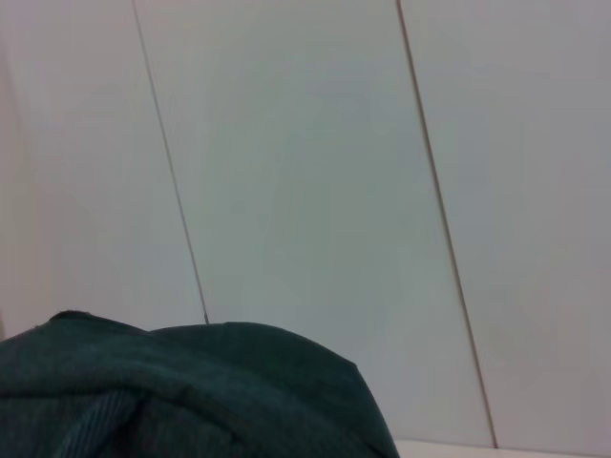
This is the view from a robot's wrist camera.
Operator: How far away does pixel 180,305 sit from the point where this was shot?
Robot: From where the picture was taken, pixel 180,305 is about 726 mm away.
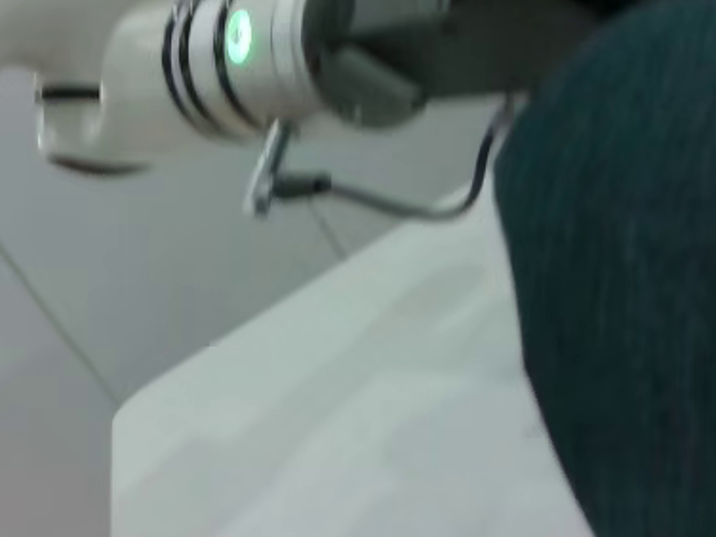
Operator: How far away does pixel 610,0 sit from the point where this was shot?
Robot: From where the picture was taken, pixel 610,0 is about 289 mm away.
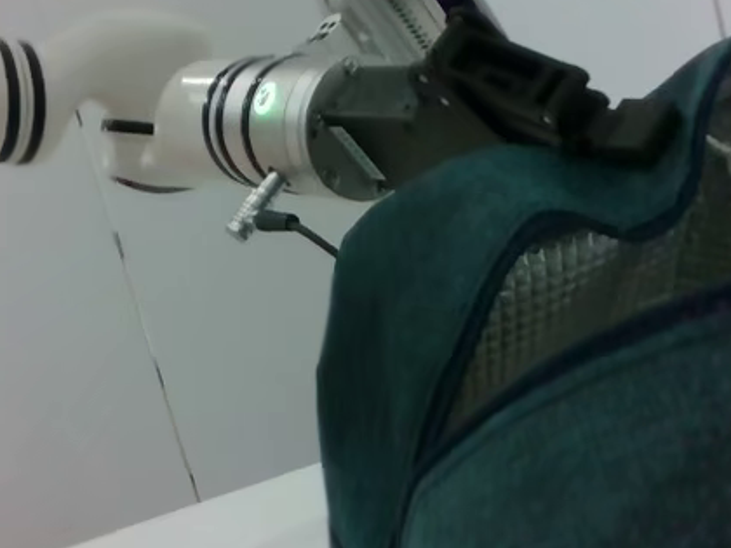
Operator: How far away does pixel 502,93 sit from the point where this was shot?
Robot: From where the picture was taken, pixel 502,93 is about 386 mm away.
